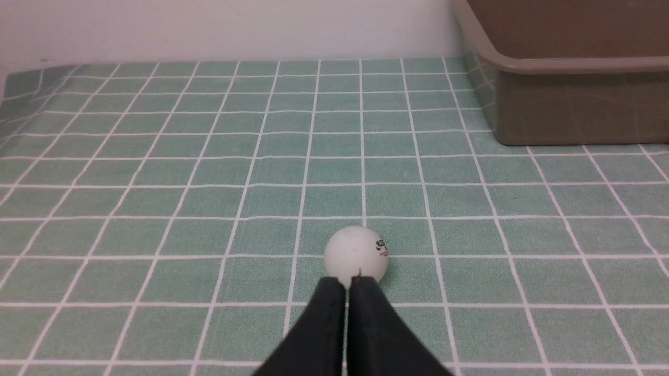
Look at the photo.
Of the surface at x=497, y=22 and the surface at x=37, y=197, the surface at x=37, y=197 is lower.
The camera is 22.7 cm above the tabletop.
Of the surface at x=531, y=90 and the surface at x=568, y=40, the surface at x=531, y=90 is higher.
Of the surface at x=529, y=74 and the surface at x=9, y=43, the surface at x=529, y=74 is higher.
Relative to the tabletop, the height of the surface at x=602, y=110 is 4.2 cm.
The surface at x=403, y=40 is 1.8 cm above the tabletop.
